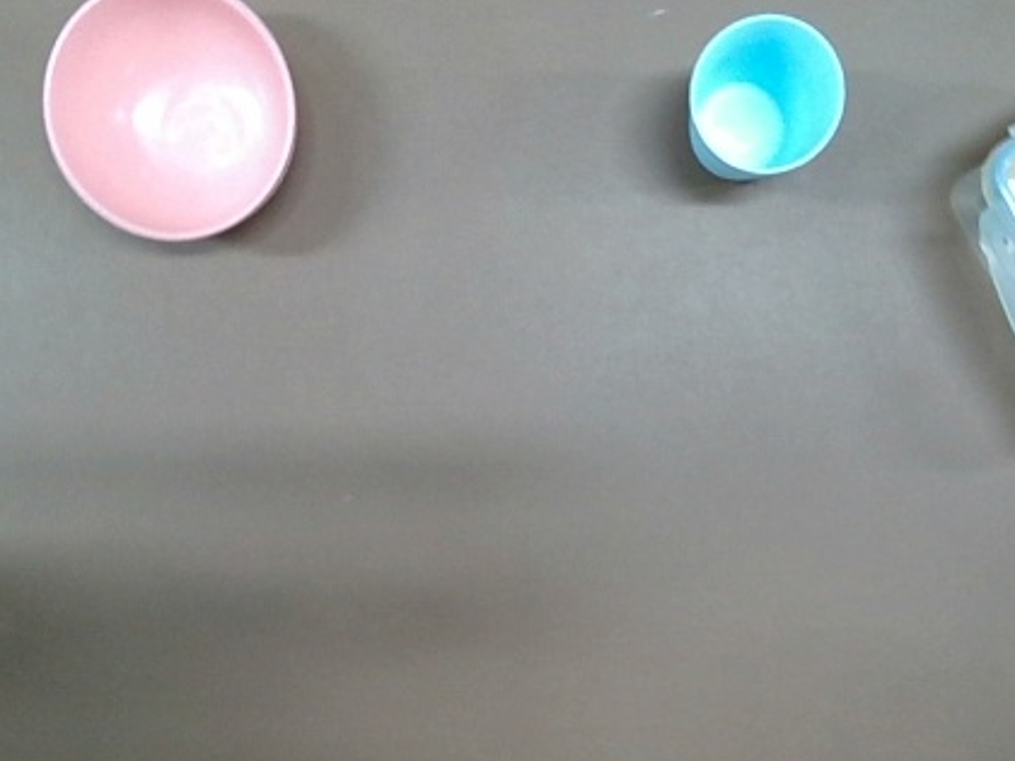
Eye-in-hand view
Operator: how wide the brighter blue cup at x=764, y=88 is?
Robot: 8.4 cm
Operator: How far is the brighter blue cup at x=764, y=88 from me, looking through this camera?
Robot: 52.6 cm
